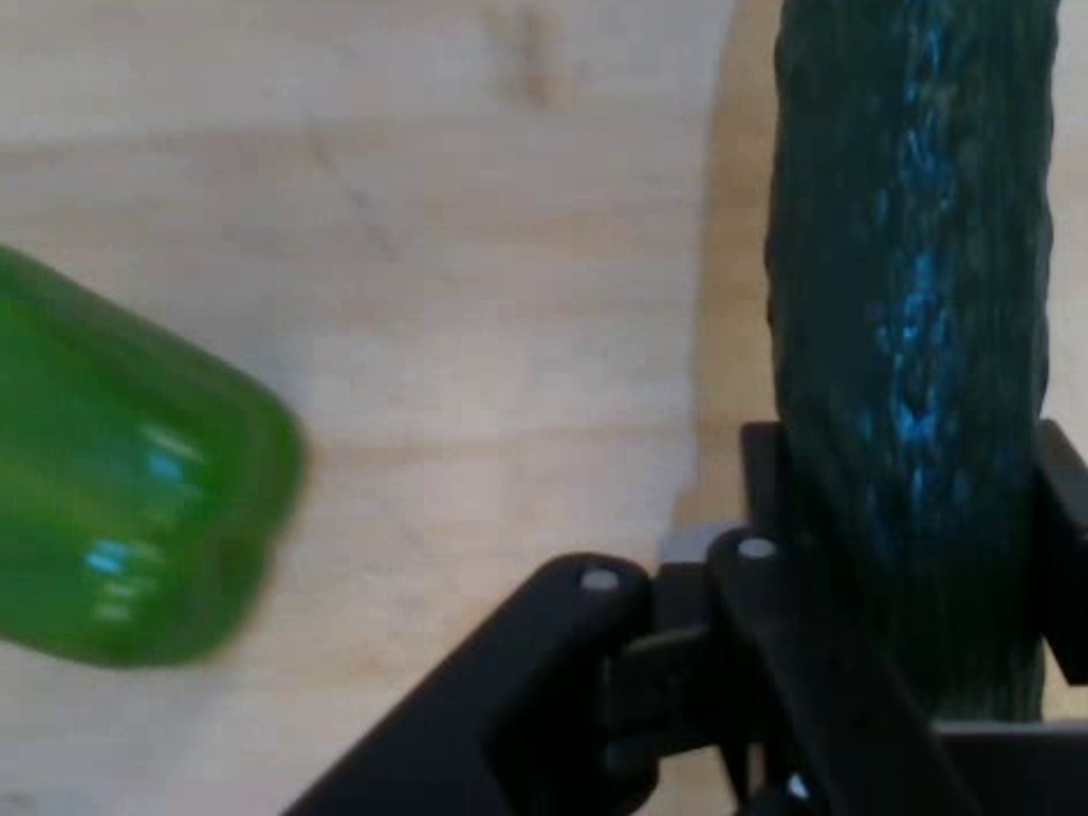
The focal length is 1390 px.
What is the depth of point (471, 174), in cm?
31.4
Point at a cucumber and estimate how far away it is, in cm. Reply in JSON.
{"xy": [909, 210], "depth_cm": 15.2}
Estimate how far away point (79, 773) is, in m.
0.297
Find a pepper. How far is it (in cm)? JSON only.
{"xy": [104, 476], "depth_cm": 24.6}
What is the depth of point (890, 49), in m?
0.152
